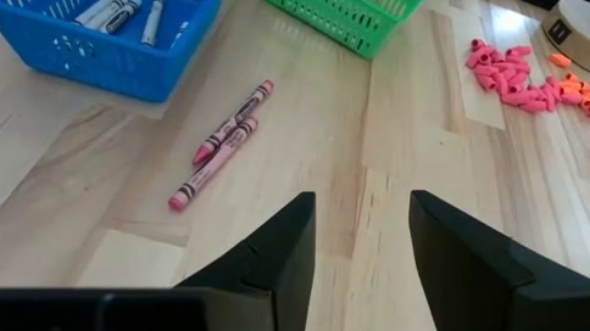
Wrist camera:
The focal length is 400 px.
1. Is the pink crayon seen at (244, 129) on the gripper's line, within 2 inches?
no
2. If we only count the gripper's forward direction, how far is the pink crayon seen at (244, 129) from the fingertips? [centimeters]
about 15.3 centimeters
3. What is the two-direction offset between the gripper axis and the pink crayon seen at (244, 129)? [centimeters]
left by 6.9 centimeters, down by 3.2 centimeters
